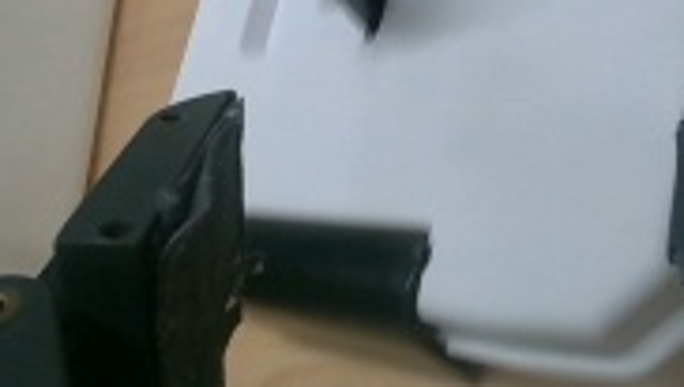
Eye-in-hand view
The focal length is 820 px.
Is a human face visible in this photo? No, no human face is visible in this photo.
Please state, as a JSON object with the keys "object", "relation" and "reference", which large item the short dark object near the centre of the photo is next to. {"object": "short dark object", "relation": "next to", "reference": "large white item"}
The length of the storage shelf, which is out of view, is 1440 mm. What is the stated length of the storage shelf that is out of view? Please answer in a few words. 1440 mm
What's the depth of the spot at (291, 69) in this frame? approximately 21.8 cm
Checking: how far is the point at pixel (336, 264) from my camera right now? approximately 18.0 cm
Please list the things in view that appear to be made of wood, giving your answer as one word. Tabletop
At what distance from the camera does the spot at (652, 294) appear? approximately 13.1 cm
